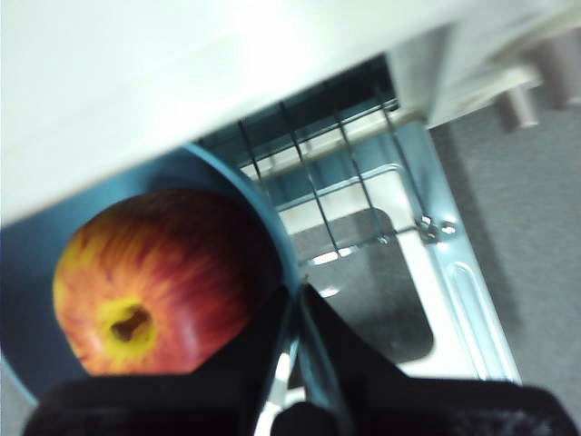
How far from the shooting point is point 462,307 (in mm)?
226

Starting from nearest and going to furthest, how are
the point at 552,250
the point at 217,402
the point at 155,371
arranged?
the point at 217,402 < the point at 155,371 < the point at 552,250

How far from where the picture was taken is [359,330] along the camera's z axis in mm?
280

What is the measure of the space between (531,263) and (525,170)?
0.186 feet

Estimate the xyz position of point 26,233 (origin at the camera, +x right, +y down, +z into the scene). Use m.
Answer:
(-0.102, 0.006, 0.155)

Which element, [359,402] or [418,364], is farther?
[418,364]

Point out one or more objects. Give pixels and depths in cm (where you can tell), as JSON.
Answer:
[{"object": "bowl", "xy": [245, 195]}, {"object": "apple", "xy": [153, 282], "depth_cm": 12.3}]

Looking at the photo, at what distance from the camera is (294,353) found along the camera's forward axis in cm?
12.0

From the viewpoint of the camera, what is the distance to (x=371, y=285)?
278 millimetres

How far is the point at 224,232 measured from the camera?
0.138 metres

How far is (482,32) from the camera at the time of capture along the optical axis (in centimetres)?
8.1

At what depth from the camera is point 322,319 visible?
10.4cm

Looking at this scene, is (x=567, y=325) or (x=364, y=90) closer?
(x=364, y=90)

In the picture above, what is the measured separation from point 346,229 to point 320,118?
0.251 feet

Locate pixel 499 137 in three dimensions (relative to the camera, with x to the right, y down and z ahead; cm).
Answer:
(12.2, -4.8, 24.8)

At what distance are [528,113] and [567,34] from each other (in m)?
0.074

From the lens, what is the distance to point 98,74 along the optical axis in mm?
82

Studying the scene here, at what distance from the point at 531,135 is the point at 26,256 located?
0.865 ft
